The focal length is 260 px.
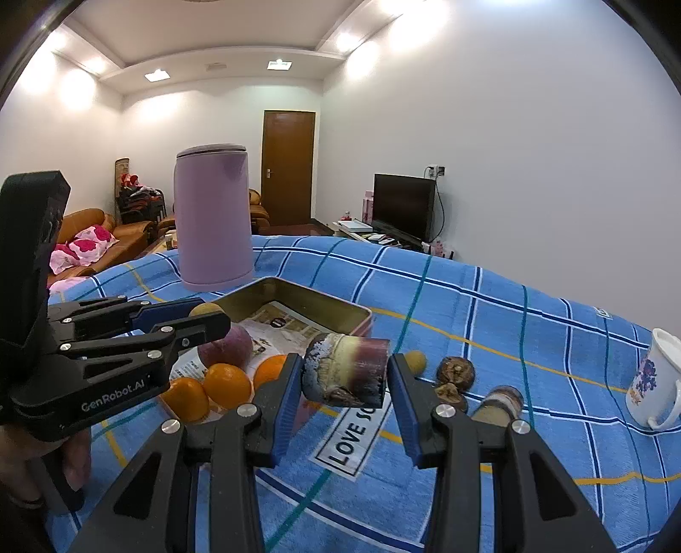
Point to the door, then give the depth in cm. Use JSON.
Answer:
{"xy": [289, 168], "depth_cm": 391.5}

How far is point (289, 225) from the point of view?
430.8 cm

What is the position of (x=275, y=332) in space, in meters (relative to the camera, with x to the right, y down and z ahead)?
(-0.078, 0.045, 0.290)

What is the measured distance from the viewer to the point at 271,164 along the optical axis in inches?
148.62

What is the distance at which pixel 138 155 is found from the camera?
9.096ft

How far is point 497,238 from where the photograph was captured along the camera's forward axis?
128.7cm

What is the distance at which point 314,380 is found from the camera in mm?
111

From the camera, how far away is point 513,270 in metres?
1.218

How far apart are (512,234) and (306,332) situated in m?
1.363

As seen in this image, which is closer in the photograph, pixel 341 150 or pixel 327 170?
pixel 341 150

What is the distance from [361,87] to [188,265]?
3.129 metres

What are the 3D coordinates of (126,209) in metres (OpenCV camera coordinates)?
(-3.118, -1.211, 2.635)

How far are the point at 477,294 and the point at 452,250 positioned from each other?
1441 millimetres

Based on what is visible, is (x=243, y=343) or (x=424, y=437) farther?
(x=243, y=343)

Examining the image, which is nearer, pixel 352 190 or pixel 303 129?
pixel 352 190

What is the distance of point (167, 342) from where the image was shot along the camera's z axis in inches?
4.31

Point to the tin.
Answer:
(358, 317)

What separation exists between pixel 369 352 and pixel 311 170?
177.98 inches

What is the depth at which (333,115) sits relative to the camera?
10.364ft
